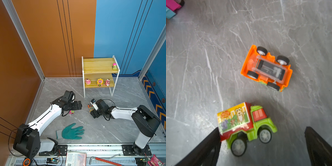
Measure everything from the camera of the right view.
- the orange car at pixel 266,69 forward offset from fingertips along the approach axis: 25 mm.
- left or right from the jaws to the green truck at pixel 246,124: Left.
